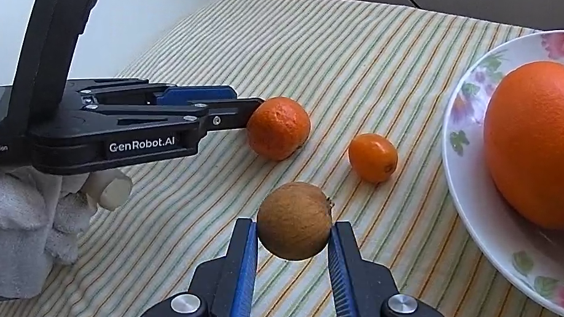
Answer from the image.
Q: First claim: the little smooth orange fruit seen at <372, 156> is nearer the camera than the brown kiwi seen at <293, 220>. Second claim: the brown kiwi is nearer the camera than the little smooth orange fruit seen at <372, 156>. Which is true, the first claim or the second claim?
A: the second claim
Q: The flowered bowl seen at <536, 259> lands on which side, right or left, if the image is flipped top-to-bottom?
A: right
